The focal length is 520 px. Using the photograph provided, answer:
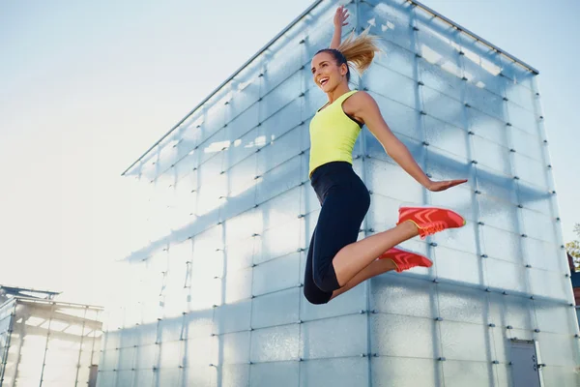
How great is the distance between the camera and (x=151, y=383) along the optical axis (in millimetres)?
10953

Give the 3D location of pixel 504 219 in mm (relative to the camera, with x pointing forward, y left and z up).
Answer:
(8680, -3602, -431)

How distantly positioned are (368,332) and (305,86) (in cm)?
420

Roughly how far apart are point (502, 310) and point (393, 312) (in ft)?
7.99

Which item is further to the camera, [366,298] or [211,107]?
[211,107]

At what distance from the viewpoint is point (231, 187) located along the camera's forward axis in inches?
391

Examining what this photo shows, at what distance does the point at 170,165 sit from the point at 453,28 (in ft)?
23.8

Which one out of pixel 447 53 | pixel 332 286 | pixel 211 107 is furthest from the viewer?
pixel 211 107

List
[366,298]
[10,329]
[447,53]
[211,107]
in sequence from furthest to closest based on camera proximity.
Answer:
[10,329] > [211,107] > [447,53] > [366,298]

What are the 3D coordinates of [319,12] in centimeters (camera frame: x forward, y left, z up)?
(864, -49, 304)

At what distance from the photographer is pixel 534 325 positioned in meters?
8.34

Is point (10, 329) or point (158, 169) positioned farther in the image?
point (10, 329)

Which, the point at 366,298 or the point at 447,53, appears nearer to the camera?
the point at 366,298

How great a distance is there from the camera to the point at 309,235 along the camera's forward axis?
297 inches

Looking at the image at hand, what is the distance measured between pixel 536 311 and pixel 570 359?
1103 millimetres

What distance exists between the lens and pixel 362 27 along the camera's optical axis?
7738mm

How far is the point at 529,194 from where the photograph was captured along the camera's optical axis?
9.33 metres

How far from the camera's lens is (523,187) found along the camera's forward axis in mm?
9289

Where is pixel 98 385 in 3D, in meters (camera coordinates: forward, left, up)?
(13.55, 5.04, -5.04)

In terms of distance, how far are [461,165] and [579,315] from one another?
5.68 m

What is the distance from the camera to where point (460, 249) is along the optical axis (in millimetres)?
7707

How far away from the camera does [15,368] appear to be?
54.9ft

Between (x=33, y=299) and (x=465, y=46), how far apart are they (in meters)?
15.9
